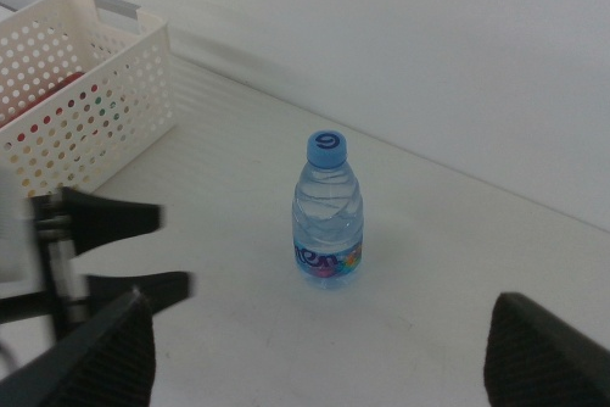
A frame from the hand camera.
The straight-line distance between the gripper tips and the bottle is 13.4 inches.
